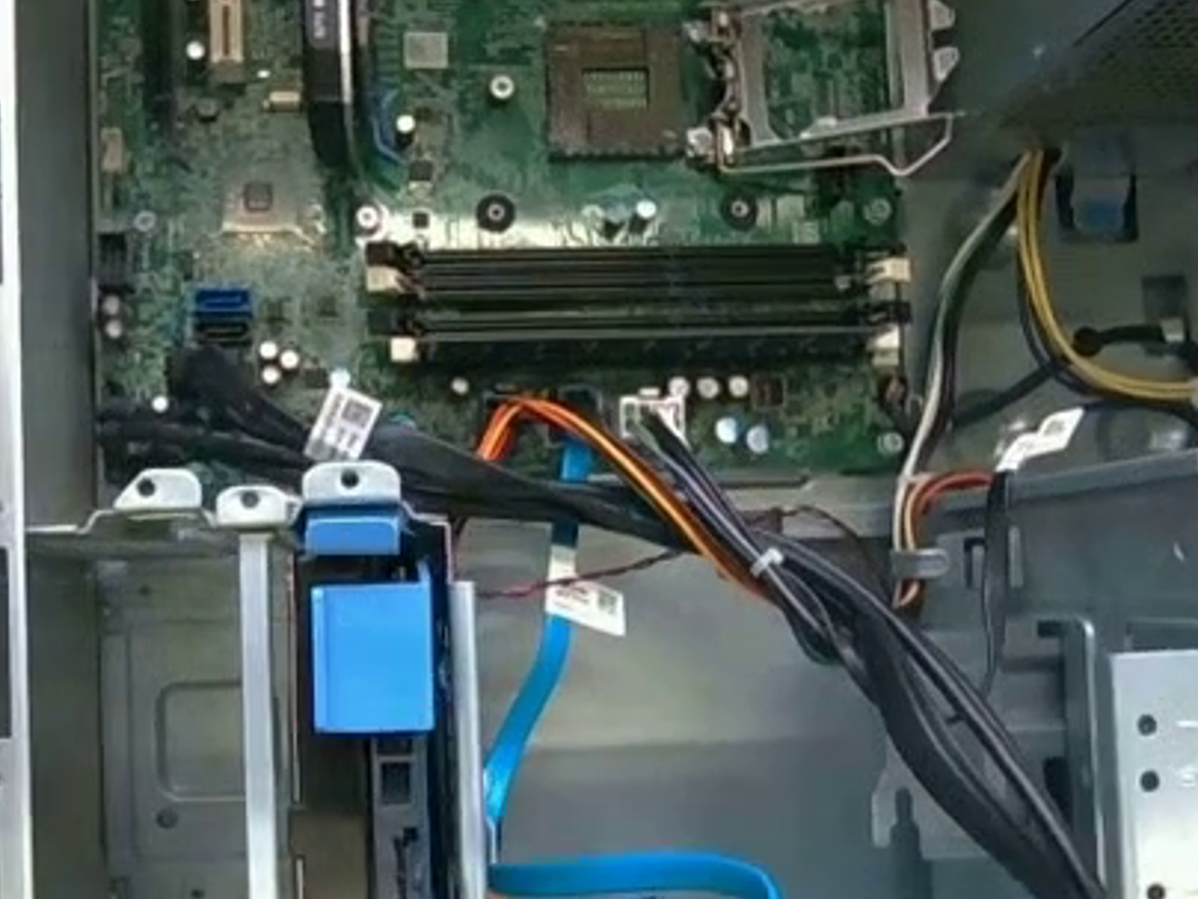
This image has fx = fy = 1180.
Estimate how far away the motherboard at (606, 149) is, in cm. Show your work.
Real span ≈ 24.0 cm
Endpoints: (99, 149), (911, 149)
Apparent span = 911 − 99 = 812 px
Distance from the camera = focal length × real span ÷ apparent span = 1180 × 24.0 ÷ 812 = 34.9 cm
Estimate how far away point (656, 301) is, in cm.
35.2
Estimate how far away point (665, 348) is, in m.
0.336
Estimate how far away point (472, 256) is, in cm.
34.9
